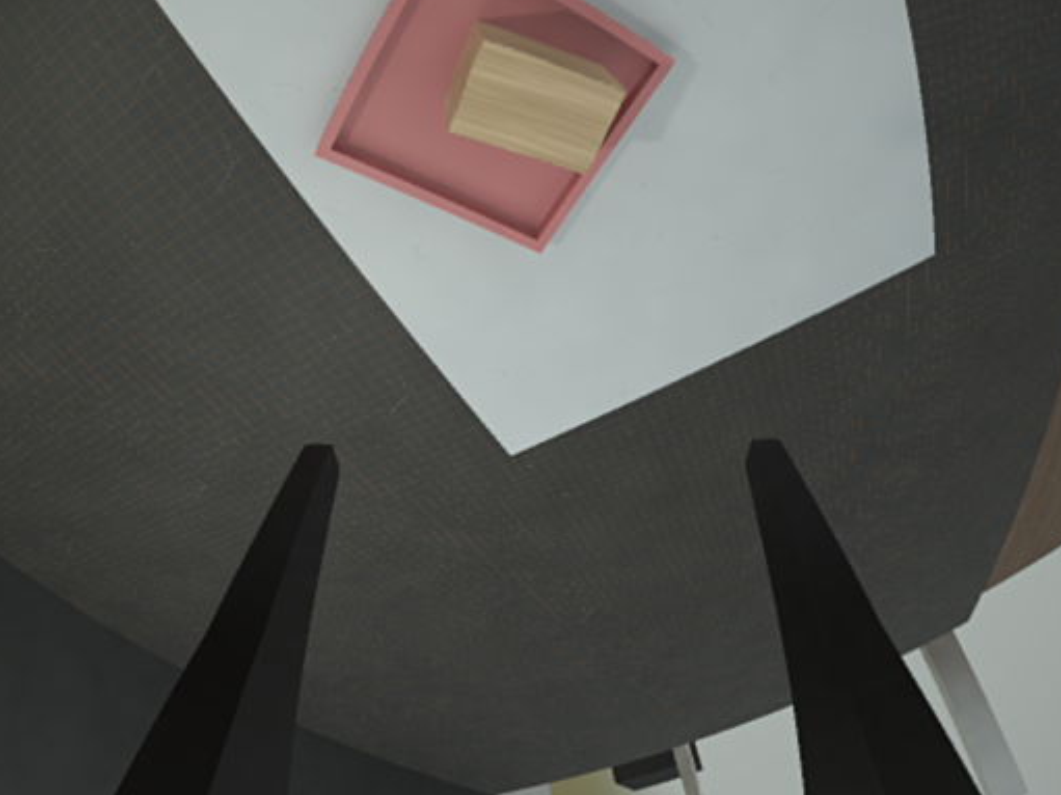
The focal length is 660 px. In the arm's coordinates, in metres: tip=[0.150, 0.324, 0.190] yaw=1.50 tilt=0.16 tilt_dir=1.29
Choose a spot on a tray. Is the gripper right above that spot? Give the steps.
Tray: pixel (420, 71)
Going straight down, the gripper lands at: (472, 138)
Gap right in the picture ≈ -0.020 m
Gap up in the picture ≈ 0.021 m
Picture right, in the arm's axes = (cos(yaw), sin(yaw)) = (cos(1.50), sin(1.50)) = (0.071, 0.997)
Picture up, in the arm's axes = (-sin(yaw), cos(yaw)) = (-0.997, 0.071)
Move = gap right × picture right + gap up × picture up = -0.020 × (0.071, 0.997) + 0.021 × (-0.997, 0.071) = (-0.022, -0.018) m
Target = tip + move = (0.150, 0.324) + (-0.022, -0.018) = (0.128, 0.306) m
Distance to move = √((-0.022)² + (-0.018)²) = 0.028 m
Lined up (within 0.02 m)? 0.028 ≥ 0.02, so no
